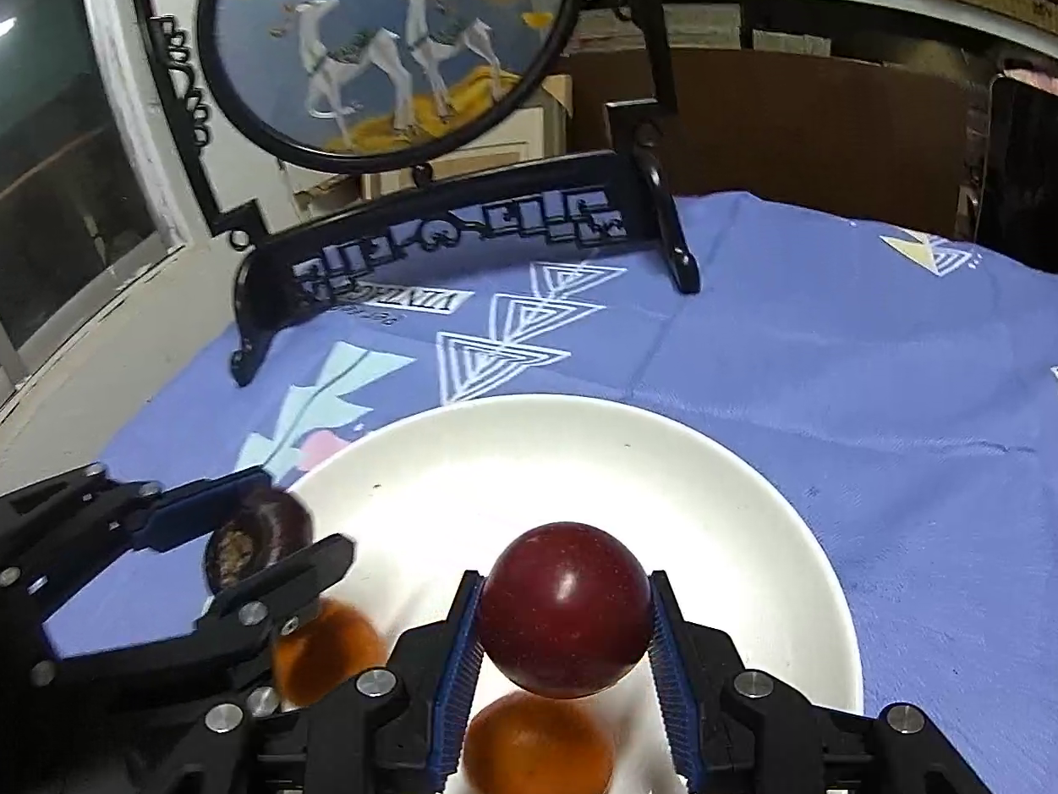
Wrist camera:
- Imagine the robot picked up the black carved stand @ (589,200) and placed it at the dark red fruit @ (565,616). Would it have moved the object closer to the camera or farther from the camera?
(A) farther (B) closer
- B
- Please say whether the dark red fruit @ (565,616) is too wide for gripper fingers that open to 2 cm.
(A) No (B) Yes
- B
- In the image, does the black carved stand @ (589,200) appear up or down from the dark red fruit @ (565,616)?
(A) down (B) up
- B
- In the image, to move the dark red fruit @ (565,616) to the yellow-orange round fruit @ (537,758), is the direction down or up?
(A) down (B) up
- A
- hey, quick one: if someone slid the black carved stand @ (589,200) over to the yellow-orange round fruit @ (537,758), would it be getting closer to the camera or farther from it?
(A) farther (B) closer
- B
